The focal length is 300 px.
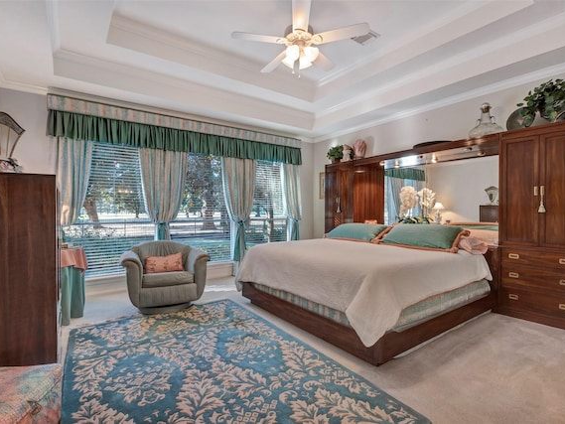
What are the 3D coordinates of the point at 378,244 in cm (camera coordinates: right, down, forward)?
(126, 43, 390)

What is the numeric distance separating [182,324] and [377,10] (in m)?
3.83

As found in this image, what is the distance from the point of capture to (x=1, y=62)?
300 centimetres

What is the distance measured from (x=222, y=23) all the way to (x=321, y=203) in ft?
12.7

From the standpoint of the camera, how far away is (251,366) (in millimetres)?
2236

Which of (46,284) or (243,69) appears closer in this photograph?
(46,284)

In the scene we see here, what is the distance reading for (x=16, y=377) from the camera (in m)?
1.42

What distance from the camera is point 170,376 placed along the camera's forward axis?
210cm

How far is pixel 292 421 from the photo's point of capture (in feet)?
5.48

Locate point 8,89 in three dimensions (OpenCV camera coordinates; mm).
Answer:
(-3312, -1477, 3502)

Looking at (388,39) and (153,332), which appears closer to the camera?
(153,332)

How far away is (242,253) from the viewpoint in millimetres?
5294

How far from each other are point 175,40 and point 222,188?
2.41 meters

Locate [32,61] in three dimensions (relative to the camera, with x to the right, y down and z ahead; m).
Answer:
(-2.59, -1.57, 3.01)

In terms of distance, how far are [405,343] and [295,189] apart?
408cm

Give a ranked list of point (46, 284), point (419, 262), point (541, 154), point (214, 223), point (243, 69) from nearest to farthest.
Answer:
point (46, 284) < point (419, 262) < point (541, 154) < point (243, 69) < point (214, 223)

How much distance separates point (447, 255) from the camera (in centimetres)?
299

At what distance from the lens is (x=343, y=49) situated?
12.4 ft

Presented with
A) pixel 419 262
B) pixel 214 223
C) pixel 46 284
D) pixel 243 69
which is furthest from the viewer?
pixel 214 223

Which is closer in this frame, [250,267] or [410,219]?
[250,267]

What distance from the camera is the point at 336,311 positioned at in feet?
8.32

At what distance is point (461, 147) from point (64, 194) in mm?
5148

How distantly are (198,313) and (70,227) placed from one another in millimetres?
2202
